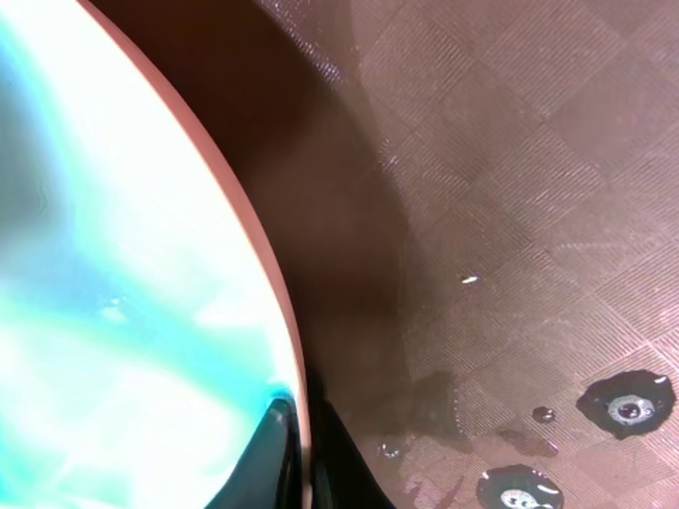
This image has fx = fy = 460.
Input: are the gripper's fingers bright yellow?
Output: no, they're dark, almost black
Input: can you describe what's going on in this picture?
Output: a dark two-fingered gripper has the rim of a big, pale round dish between its fingertips. the dish is very brightly lit, with bluish-green tints and a pinkish edge. around it is a brownish, shiny surface with a checked texture, a few wet-looking drops and two dark spots with pale centres.
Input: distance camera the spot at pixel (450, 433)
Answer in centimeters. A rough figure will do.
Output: 9 centimetres from the camera.
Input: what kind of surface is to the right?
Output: a brownish, shiny one with a checked texture
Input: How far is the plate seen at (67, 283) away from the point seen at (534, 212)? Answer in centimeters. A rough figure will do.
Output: Best guess: 9 centimetres.
